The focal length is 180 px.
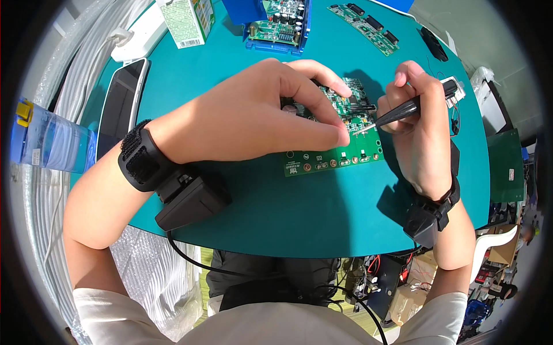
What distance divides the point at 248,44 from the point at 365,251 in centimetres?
28.6

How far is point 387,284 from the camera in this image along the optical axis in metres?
0.66

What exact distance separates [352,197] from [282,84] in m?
0.13

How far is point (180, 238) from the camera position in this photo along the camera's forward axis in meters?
0.15

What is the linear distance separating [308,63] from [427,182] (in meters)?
0.16

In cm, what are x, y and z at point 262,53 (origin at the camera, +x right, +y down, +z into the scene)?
(-2.3, -14.8, 18.6)

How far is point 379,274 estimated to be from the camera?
75.3 cm

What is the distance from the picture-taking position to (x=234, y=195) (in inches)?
6.28

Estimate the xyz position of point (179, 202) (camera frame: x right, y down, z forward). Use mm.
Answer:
(-75, 23, 115)

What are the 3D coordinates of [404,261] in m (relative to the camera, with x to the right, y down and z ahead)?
(0.584, 0.428, 0.608)

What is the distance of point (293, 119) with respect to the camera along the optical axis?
0.336 ft

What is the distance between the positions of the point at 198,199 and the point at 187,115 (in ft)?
0.19

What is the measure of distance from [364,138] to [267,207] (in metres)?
0.12

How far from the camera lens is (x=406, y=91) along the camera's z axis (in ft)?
0.38

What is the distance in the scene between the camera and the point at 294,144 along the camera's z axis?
106mm

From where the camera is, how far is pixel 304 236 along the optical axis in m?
0.17

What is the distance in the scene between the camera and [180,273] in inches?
23.70
